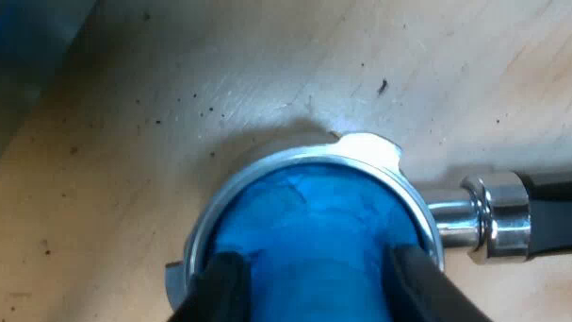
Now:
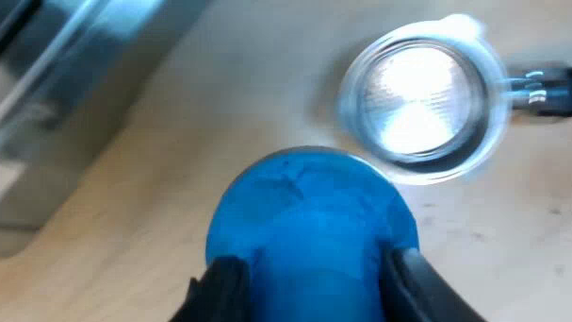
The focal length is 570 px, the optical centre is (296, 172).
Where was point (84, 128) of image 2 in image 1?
out of view
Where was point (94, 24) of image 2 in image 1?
out of view
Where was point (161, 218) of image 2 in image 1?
out of view
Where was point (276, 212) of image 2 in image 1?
moved
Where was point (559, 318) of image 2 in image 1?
out of view
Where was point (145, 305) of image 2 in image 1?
out of view
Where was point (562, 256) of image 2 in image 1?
out of view
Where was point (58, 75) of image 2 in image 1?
out of view
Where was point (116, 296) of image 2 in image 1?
out of view
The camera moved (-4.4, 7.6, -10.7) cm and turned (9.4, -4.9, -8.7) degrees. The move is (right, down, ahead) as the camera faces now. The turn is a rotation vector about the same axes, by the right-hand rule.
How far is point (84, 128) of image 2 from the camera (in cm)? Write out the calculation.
Same point in image 1: out of view, so can't triangulate
Depth by eye ≈ 20.2 cm
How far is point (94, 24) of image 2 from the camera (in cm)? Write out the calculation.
Same point in image 1: out of view, so can't triangulate
Depth by eye ≈ 18.7 cm
